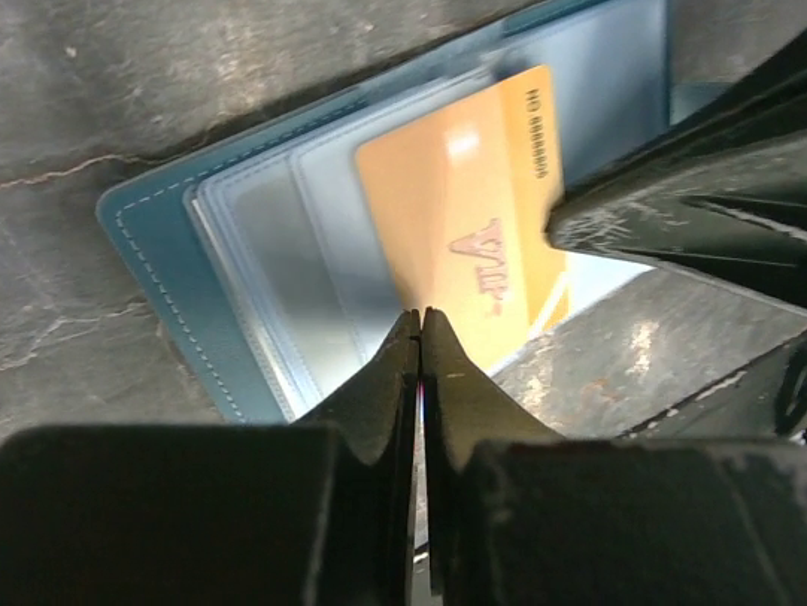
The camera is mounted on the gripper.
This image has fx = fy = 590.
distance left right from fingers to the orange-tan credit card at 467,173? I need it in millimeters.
12 mm right
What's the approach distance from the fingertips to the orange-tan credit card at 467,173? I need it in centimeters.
2.6 cm
